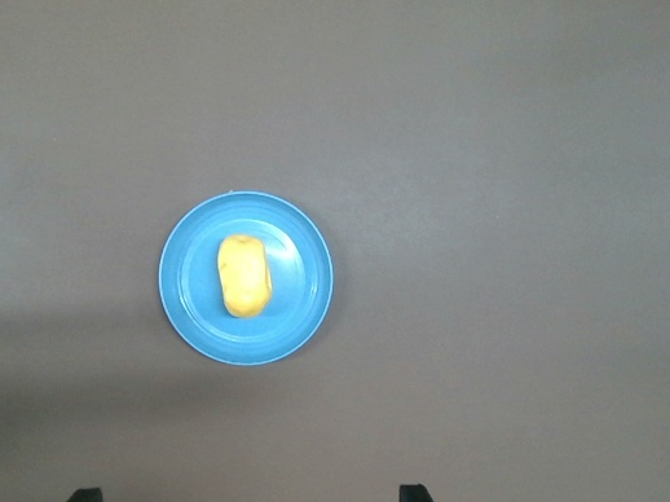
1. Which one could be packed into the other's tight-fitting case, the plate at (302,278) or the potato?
The potato
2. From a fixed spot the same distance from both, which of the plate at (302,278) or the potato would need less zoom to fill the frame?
The plate
